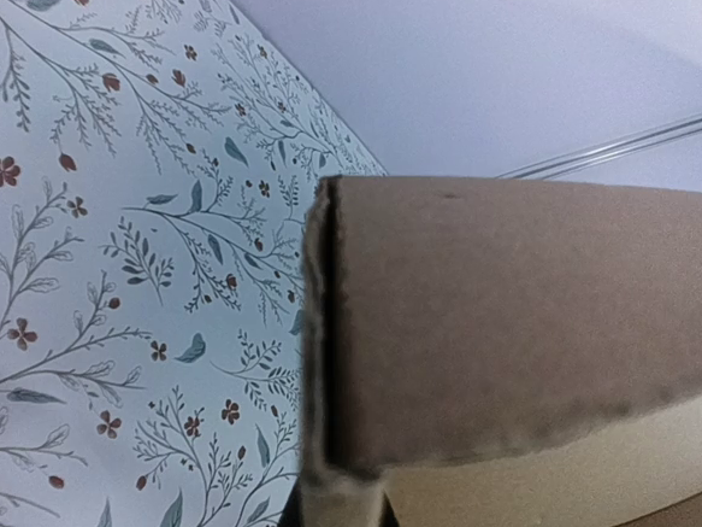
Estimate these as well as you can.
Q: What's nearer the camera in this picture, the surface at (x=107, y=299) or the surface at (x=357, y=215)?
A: surface at (x=357, y=215)
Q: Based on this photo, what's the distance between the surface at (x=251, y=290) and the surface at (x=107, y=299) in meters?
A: 0.129
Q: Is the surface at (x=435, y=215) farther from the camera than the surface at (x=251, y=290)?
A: No
